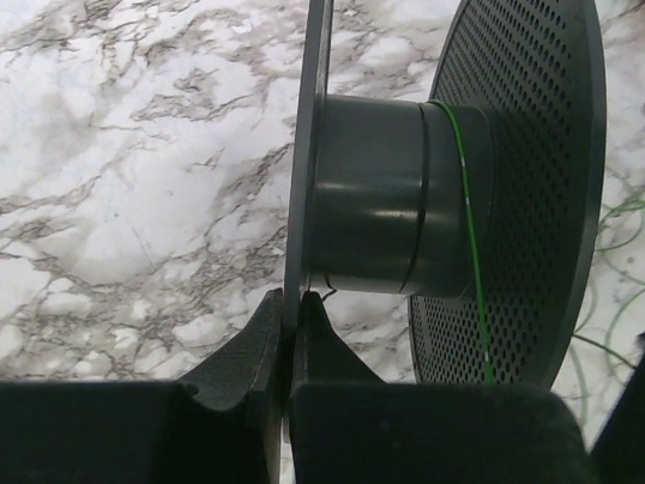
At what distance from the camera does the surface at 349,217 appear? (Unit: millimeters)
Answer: approx. 164 millimetres
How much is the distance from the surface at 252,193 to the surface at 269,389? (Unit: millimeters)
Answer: approx. 304 millimetres
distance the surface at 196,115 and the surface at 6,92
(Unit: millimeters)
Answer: approx. 143 millimetres
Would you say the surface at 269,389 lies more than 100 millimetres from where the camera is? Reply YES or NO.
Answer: NO
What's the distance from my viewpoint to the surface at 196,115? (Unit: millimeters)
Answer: approx. 366 millimetres
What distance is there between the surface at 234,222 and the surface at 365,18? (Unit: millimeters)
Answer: approx. 199 millimetres
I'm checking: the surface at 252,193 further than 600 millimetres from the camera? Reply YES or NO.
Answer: NO
